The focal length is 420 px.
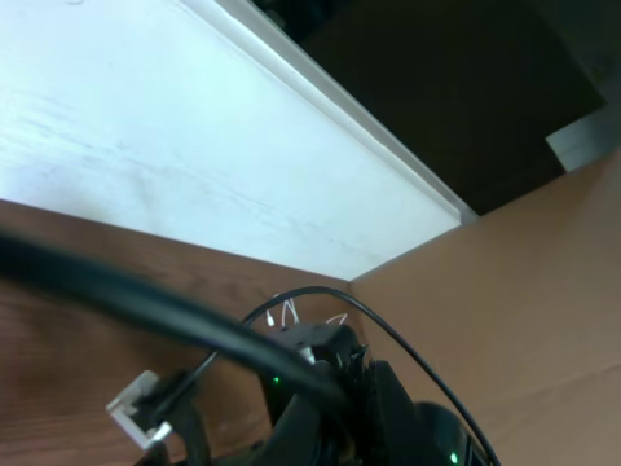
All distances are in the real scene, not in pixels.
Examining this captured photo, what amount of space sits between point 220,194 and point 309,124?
0.600ft

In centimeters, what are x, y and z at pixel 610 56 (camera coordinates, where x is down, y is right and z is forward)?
(-33.4, 56.4, 73.2)

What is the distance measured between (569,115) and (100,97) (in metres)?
0.874

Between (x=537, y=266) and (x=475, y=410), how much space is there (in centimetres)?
34.9

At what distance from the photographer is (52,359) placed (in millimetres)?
504

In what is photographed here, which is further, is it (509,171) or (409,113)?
(509,171)

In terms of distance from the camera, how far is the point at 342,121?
0.575m

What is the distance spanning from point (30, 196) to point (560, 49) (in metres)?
0.873

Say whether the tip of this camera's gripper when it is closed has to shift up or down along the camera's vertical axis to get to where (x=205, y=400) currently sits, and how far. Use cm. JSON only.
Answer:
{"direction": "down", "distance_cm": 21.3}

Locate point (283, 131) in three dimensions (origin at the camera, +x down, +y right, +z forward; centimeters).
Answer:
(-13.4, -3.4, 56.2)

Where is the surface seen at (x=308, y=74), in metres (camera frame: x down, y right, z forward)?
(-0.188, -0.001, 0.502)

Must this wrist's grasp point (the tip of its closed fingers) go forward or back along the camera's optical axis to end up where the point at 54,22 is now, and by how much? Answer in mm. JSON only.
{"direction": "forward", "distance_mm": 277}

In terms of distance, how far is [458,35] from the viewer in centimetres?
69.9

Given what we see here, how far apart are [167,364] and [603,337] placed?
78.9 cm

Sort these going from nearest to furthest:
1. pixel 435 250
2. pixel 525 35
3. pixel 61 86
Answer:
pixel 61 86, pixel 525 35, pixel 435 250

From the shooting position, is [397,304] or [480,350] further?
[397,304]

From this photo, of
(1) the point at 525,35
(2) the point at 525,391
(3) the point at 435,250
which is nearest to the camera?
(1) the point at 525,35

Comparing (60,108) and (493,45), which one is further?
(493,45)

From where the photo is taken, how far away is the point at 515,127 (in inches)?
33.71

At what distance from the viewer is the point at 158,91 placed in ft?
1.502

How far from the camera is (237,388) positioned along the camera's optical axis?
69.1 centimetres

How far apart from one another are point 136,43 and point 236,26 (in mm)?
93

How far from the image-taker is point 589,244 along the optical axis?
807 millimetres

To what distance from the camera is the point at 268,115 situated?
0.530 metres

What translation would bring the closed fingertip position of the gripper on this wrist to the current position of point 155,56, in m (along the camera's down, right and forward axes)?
(-0.204, -0.157, 0.326)

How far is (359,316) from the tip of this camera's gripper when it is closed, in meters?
1.065

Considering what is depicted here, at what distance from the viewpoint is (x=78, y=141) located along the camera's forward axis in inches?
19.39
